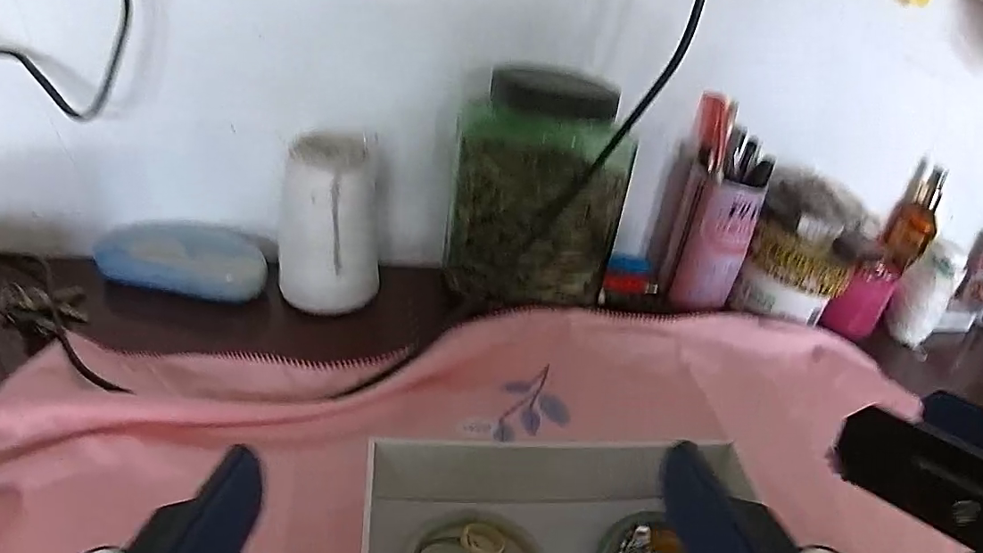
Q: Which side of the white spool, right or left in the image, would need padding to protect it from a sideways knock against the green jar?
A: right
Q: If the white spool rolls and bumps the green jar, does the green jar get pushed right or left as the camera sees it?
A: right
